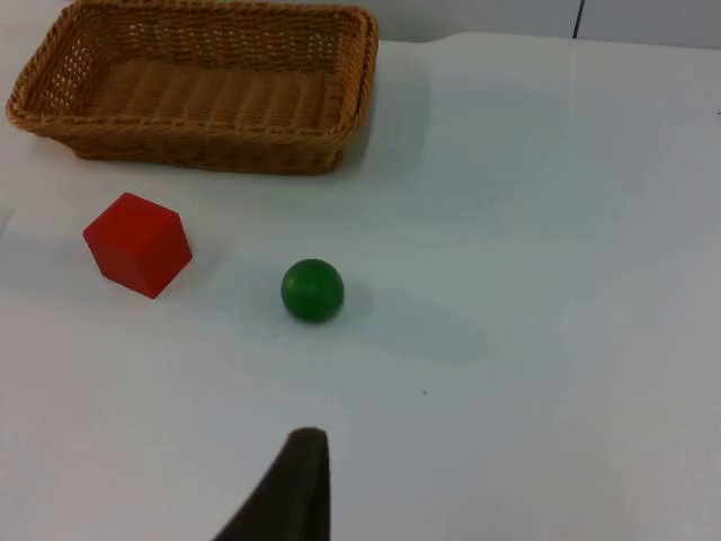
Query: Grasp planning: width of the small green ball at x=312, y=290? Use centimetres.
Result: 4.3 centimetres
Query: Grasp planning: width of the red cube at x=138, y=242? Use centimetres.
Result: 6.7 centimetres
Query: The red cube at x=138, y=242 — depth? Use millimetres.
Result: 471 millimetres
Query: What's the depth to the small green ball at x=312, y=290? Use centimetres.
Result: 46.2 centimetres
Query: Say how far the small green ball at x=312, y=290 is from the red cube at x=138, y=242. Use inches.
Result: 4.9 inches
